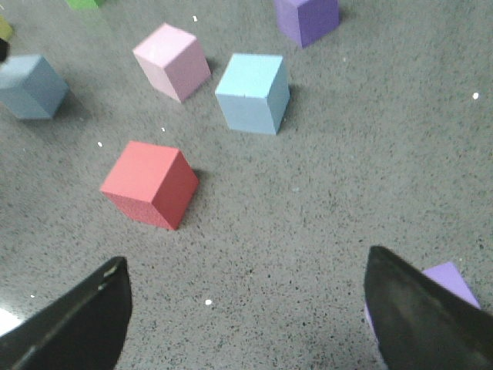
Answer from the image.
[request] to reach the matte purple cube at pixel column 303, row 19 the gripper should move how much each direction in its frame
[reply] right 0.067 m, up 0.086 m, forward 0.410 m
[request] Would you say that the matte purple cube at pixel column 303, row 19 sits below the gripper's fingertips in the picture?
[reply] no
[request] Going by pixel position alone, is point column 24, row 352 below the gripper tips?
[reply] yes
